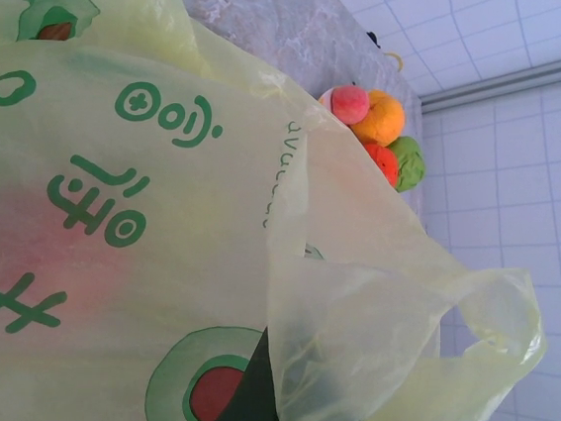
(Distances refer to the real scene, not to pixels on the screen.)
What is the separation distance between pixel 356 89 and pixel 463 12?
0.275 meters

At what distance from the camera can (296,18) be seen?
0.413m

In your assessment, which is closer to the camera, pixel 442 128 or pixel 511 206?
pixel 511 206

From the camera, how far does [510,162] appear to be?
2.304 ft

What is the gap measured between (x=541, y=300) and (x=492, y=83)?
0.397m

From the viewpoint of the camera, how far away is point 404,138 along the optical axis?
0.478 meters

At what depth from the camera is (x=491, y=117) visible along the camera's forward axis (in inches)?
28.96

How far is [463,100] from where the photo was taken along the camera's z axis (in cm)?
75.2

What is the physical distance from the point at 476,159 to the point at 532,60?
0.622 feet

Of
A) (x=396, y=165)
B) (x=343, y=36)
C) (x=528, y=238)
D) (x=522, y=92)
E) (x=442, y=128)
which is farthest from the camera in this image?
(x=442, y=128)

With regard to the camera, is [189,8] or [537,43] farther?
[537,43]

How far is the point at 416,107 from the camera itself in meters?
0.730

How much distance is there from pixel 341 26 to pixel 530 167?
43.8 cm

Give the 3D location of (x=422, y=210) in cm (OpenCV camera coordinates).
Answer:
(27.3, 0.0, 74.1)

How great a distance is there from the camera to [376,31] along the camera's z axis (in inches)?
23.86

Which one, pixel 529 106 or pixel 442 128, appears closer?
pixel 529 106

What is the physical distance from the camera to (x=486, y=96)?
0.730 meters

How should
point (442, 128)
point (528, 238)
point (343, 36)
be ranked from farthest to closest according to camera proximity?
point (442, 128) > point (528, 238) > point (343, 36)

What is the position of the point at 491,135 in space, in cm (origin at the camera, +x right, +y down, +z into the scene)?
(40.0, -14.3, 73.0)

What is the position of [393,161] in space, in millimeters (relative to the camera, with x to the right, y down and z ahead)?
(127, -55, 435)

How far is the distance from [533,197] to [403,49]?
13.54 inches

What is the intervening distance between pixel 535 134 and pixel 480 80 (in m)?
0.142

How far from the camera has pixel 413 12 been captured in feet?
1.843
